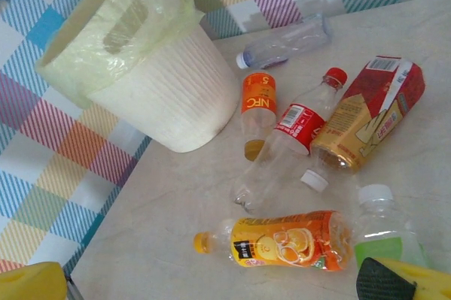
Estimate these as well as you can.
**Does the white cap located at x=371, y=192 need to move down or up in the image so that it reaches the orange-drink bottle located at x=308, y=240?
a. down
b. up**
a.

**Which side should the white cap located at x=371, y=192 be moved toward, right or left in this photo, to come in line with the gripper?
a. left
b. right**
a.

**Camera stays still; the orange-drink bottle located at x=308, y=240 moves. Right or left to be horizontally centred?
a. left
b. right**
a.

